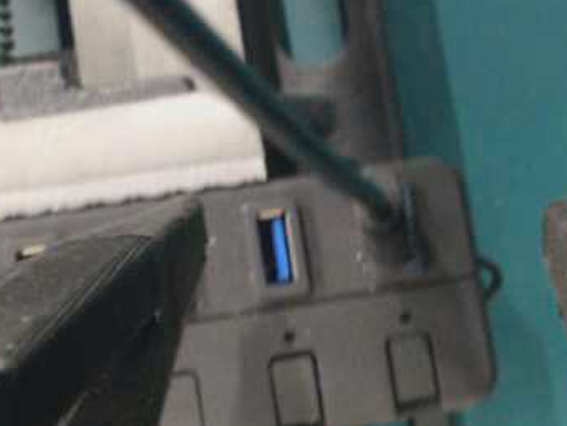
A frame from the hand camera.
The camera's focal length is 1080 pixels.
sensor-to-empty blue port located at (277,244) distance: 19.2 centimetres
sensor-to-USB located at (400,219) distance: 16.5 centimetres
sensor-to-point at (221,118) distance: 19.4 centimetres
